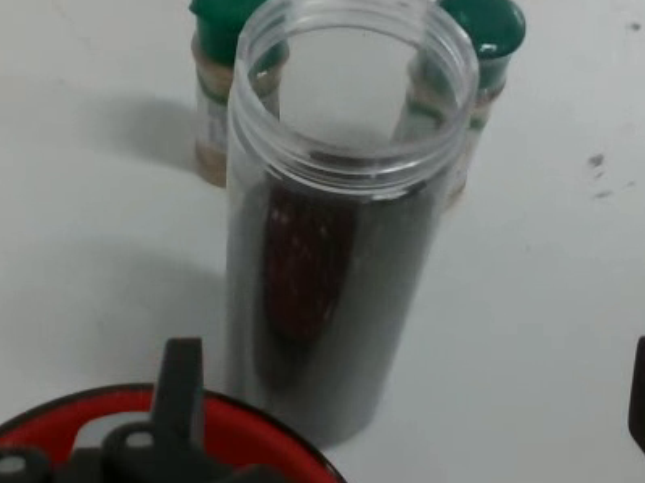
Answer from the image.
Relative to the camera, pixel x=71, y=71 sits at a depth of 47.3 cm.
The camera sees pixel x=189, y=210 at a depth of 43.3 cm.
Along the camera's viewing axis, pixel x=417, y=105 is 25.5 cm out.
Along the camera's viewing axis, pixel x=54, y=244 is 41.5 cm out.
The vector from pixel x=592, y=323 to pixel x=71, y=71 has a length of 26.8 cm.
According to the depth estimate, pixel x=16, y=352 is 38.5 cm from the camera.
